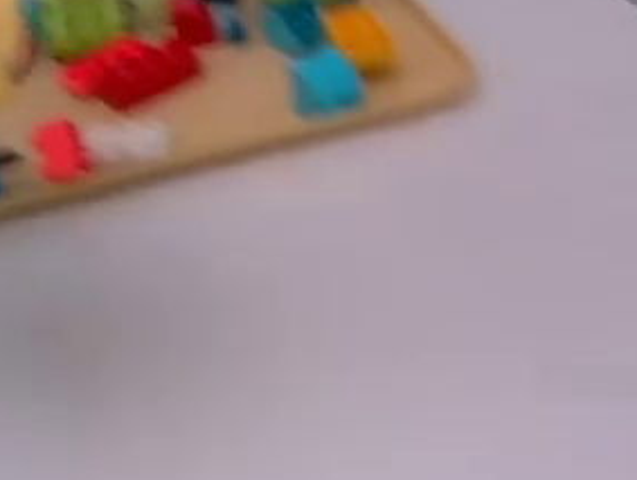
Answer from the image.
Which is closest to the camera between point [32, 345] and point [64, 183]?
point [32, 345]
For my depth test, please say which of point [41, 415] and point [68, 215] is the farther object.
point [68, 215]
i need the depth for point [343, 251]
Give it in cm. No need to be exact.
45
